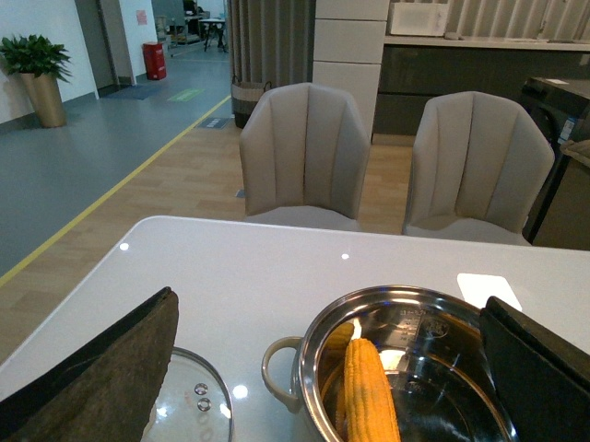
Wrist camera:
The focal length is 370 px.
Does the end effector need a leftward or rightward shift to align with the pot seen at x=422, y=331? -> Right.
Please say if the corn seen at x=371, y=418 is on the left or right of the tool. -> Right.
Along the tool's pointing axis, how far past the tip is the pot seen at x=422, y=331? -> ~219 mm.
How far does the arm still need to advance before the fingertips are even with the corn seen at x=371, y=418? -> ~107 mm.
